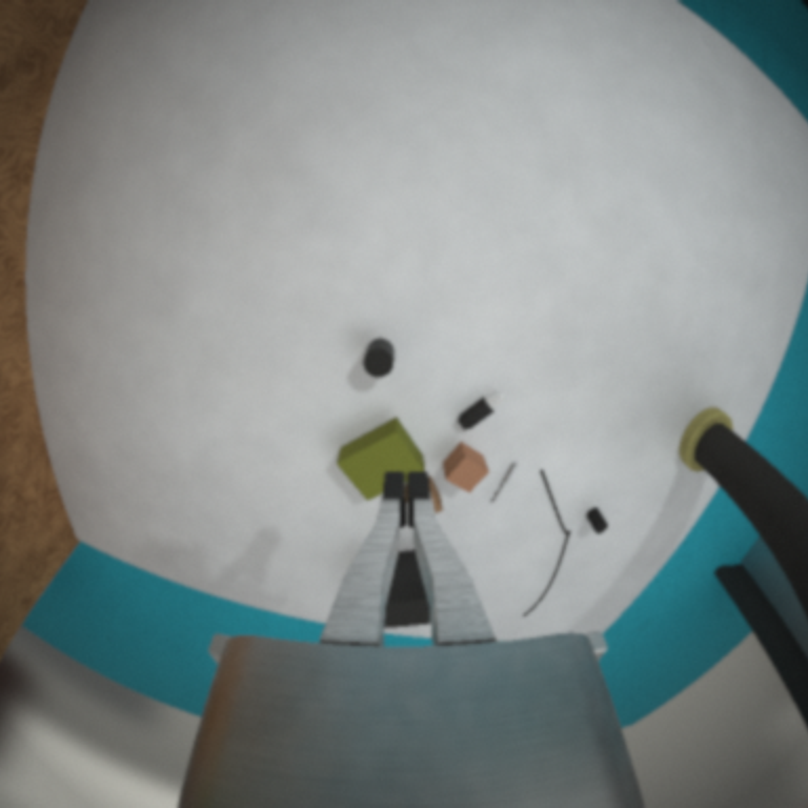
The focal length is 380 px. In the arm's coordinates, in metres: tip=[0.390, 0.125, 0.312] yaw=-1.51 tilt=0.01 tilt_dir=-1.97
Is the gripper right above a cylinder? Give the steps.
Cylinder: at (379, 358)
Going straight down, the gripper lands at: (403, 332)
Gap right in the image ≈ -0.020 m
Gap up in the image ≈ -0.014 m
Image right, in the arm's axes = (cos(yaw), sin(yaw)) = (cos(-1.51), sin(-1.51)) = (0.061, -0.998)
Image up, in the arm's axes = (-sin(yaw), cos(yaw)) = (0.998, 0.061)
Move = gap right × image right + gap up × image up = -0.020 × (0.061, -0.998) + (-0.014) × (0.998, 0.061) = (-0.015, 0.019) m
New position = tip + move = (0.390, 0.125) + (-0.015, 0.019) = (0.375, 0.144) m
Distance to move = √((-0.015)² + 0.019²) = 0.024 m
Lined up (within 0.02 m)? 0.024 ≥ 0.02, so no
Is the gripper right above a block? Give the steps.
Block: at (379, 457)
Going straight down, the gripper lands at: (403, 332)
Gap right in the image ≈ -0.023 m
Gap up in the image ≈ -0.113 m
Image right, in the arm's axes = (cos(yaw), sin(yaw)) = (cos(-1.51), sin(-1.51)) = (0.061, -0.998)
Image up, in the arm's axes = (-sin(yaw), cos(yaw)) = (0.998, 0.061)
Move = gap right × image right + gap up × image up = -0.023 × (0.061, -0.998) + (-0.113) × (0.998, 0.061) = (-0.114, 0.016) m
New position = tip + move = (0.390, 0.125) + (-0.114, 0.016) = (0.276, 0.141) m
Distance to move = √((-0.114)² + 0.016²) = 0.115 m
Lined up (within 0.02 m)? 0.115 ≥ 0.02, so no
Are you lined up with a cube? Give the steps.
Cube: at (466, 468)
Going straight down, the gripper lands at: (403, 332)
Gap right in the image ≈ 0.061 m
Gap up in the image ≈ -0.127 m
Image right, in the arm's axes = (cos(yaw), sin(yaw)) = (cos(-1.51), sin(-1.51)) = (0.061, -0.998)
Image up, in the arm's axes = (-sin(yaw), cos(yaw)) = (0.998, 0.061)
Move = gap right × image right + gap up × image up = 0.061 × (0.061, -0.998) + (-0.127) × (0.998, 0.061) = (-0.123, -0.069) m
New position = tip + move = (0.390, 0.125) + (-0.123, -0.069) = (0.267, 0.056) m
Distance to move = √((-0.123)² + (-0.069)²) = 0.141 m
Lined up (within 0.02 m)? 0.141 ≥ 0.02, so no
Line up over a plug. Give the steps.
Plug: at (480, 411)
Going straight down, the gripper lands at: (403, 332)
Gap right in the image ≈ 0.075 m
Gap up in the image ≈ -0.074 m
Image right, in the arm's axes = (cos(yaw), sin(yaw)) = (cos(-1.51), sin(-1.51)) = (0.061, -0.998)
Image up, in the arm's axes = (-sin(yaw), cos(yaw)) = (0.998, 0.061)
Move = gap right × image right + gap up × image up = 0.075 × (0.061, -0.998) + (-0.074) × (0.998, 0.061) = (-0.069, -0.079) m
New position = tip + move = (0.390, 0.125) + (-0.069, -0.079) = (0.321, 0.046) m
Distance to move = √((-0.069)² + (-0.079)²) = 0.105 m
Lined up to begin with (within 0.02 m)? 0.105 ≥ 0.02, so no
